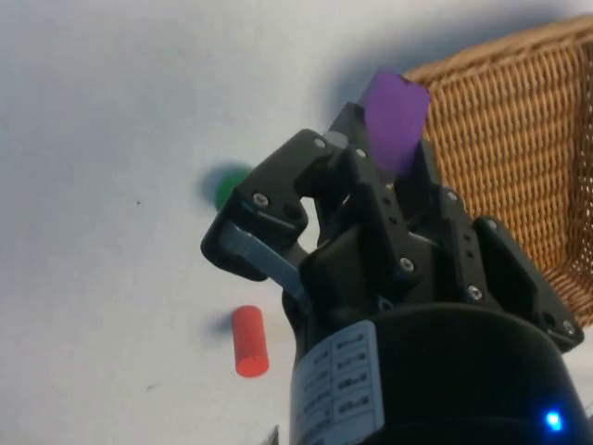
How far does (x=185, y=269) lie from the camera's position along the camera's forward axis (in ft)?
1.538

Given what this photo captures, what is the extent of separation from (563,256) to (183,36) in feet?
1.294

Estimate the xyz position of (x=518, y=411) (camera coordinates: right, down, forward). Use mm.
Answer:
(40, 32, 103)

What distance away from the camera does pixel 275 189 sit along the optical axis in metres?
0.157

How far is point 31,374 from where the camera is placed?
0.517 metres

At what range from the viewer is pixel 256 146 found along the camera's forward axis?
1.340ft

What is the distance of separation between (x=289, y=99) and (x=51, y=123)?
0.518 feet

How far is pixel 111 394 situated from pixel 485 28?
460 mm

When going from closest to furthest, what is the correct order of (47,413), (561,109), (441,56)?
(441,56), (561,109), (47,413)

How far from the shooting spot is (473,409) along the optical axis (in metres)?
0.101

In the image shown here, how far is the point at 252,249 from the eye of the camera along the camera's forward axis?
0.490 feet

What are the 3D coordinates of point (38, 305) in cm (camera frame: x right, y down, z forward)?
(-21.3, 6.0, 46.6)

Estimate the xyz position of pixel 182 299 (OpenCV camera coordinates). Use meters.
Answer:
(-0.100, 0.059, 0.491)

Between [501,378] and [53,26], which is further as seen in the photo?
[53,26]

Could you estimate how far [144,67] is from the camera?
14.13 inches

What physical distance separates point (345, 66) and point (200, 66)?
9.6 centimetres

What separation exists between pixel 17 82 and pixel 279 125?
0.169 meters

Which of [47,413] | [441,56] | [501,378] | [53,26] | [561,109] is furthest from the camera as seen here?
[47,413]

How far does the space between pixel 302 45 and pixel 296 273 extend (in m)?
0.258

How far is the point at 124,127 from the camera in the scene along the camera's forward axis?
38.1cm

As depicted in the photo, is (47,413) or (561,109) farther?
(47,413)

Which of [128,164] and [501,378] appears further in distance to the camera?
[128,164]

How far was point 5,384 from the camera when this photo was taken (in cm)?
52.0
